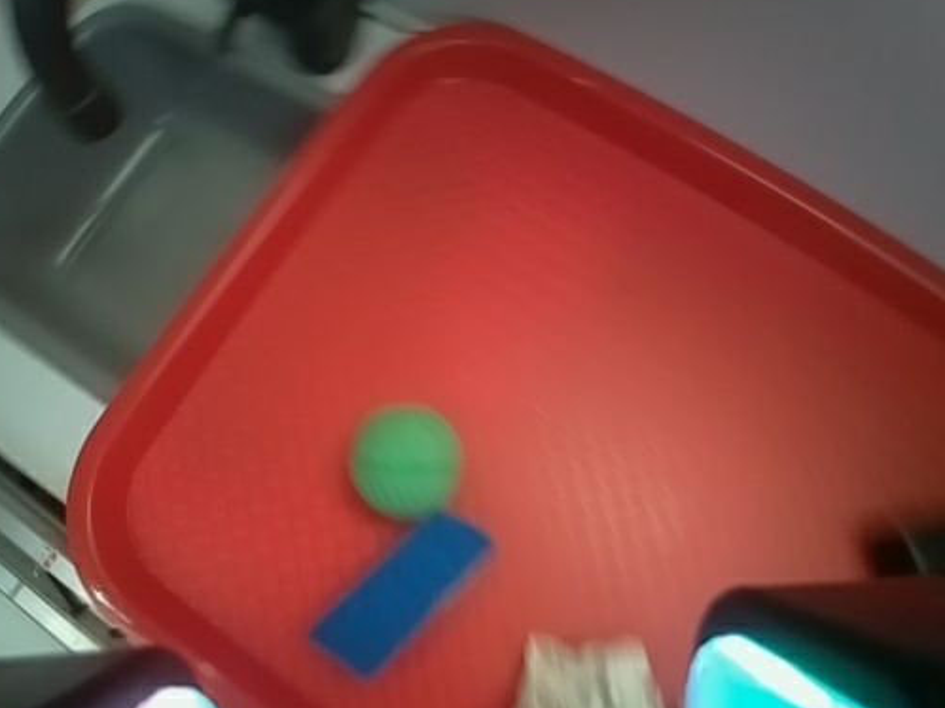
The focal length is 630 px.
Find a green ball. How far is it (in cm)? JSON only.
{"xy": [408, 449], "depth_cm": 21.2}
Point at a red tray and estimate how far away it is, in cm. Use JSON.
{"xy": [694, 373], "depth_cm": 25.2}
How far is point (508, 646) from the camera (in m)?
0.237
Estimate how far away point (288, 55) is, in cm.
27.8
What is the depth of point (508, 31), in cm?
26.9
